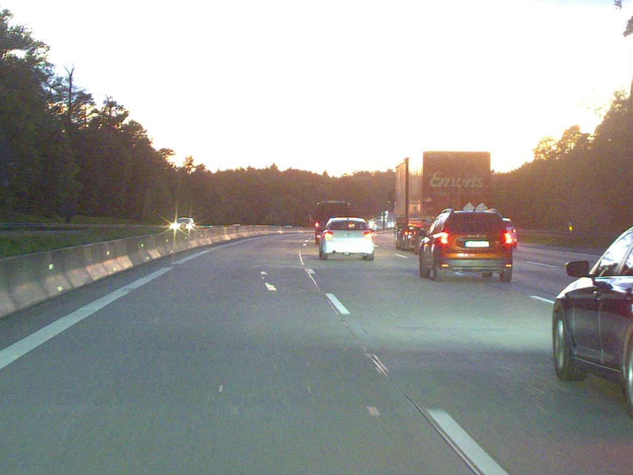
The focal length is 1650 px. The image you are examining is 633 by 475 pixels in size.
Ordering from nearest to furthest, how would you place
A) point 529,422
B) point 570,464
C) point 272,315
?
point 570,464
point 529,422
point 272,315

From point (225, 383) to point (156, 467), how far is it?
4398 mm

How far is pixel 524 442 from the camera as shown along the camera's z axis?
1048cm

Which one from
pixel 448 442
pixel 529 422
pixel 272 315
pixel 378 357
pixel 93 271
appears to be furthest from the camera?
pixel 93 271

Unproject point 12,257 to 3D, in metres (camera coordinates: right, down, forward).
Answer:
(-4.42, 0.29, 23.82)

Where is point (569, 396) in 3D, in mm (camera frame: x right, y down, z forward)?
(1994, 1248, 13067)

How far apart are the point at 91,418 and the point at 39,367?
377cm

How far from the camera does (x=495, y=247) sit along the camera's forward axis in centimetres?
3553

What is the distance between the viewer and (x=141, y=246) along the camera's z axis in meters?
45.7

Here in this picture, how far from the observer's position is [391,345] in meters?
17.9

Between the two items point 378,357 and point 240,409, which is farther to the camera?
point 378,357

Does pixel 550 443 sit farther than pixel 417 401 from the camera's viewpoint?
No

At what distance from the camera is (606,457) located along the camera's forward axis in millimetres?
9898

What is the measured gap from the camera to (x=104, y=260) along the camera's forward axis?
117 feet

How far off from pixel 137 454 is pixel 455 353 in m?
7.54

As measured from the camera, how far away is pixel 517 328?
66.6 ft

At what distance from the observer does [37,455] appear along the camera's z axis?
9.61 metres

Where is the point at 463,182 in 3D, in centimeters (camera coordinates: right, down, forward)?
(541, -202, 6065)

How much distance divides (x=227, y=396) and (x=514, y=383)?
2.70 meters

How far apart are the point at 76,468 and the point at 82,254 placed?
23207mm

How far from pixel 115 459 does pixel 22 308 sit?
13.7 meters

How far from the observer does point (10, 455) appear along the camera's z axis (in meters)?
9.60

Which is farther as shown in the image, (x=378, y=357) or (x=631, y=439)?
(x=378, y=357)
